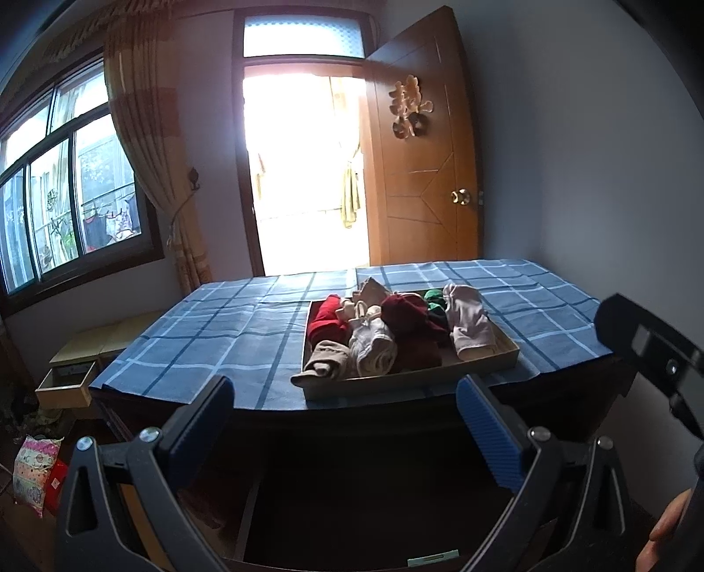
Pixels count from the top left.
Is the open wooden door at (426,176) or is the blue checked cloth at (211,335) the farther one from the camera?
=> The open wooden door.
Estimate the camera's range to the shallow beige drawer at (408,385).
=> 32.2 cm.
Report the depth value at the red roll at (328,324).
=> 41.7 cm.
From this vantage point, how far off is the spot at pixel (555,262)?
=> 72.2 cm.
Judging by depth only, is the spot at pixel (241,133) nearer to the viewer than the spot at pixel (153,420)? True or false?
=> False.
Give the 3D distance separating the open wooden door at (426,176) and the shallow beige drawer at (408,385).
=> 109.4 cm.
